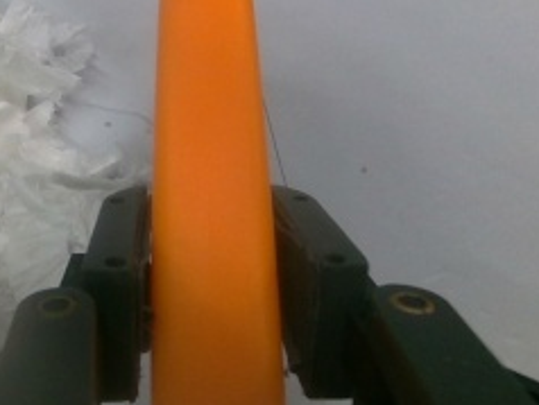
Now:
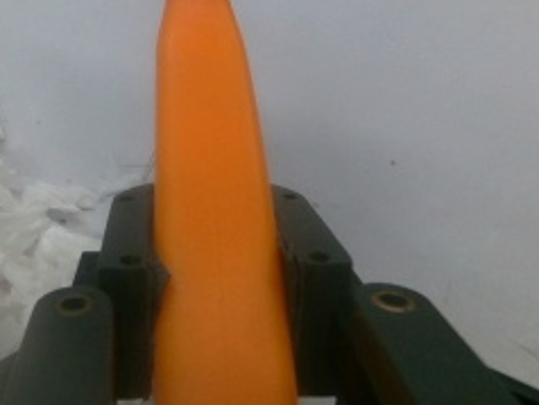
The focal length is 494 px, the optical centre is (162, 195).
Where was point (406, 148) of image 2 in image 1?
[391, 153]
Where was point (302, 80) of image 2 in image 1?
[313, 47]
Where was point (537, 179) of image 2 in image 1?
[523, 227]
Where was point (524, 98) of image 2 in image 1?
out of view
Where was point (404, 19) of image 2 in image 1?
out of view
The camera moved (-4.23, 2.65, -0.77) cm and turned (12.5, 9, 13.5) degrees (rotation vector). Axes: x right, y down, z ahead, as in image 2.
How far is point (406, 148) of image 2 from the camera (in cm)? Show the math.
Same point in image 1: (391, 153)
Lens distortion: small
Without the rotation = (391, 153) rotated by (-12.5, -9, -13.5) degrees = (299, 219)
Parallax in x = 299 - 406 = -107 px
Pixels from centre = 299 - 162 = 137 px
Depth = (focal length · move right - pixels from centre · move ahead) / parallax = (494 · (-4.23) - 137 · (-0.77)) / (-107) = (-2089.62 - (-105.49)) / (-107) = -1984.13 / (-107) = 18.5 cm
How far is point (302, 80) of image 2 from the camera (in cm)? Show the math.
Same point in image 1: (313, 47)
Lens distortion: small
Without the rotation = (313, 47) rotated by (-12.5, -9, -13.5) degrees = (204, 141)
Parallax in x = 204 - 302 = -98 px
Pixels from centre = 204 - 162 = 42 px
Depth = (focal length · move right - pixels from centre · move ahead) / parallax = (494 · (-4.23) - 42 · (-0.77)) / (-98) = (-2089.62 - (-32.34)) / (-98) = -2057.28 / (-98) = 21.0 cm
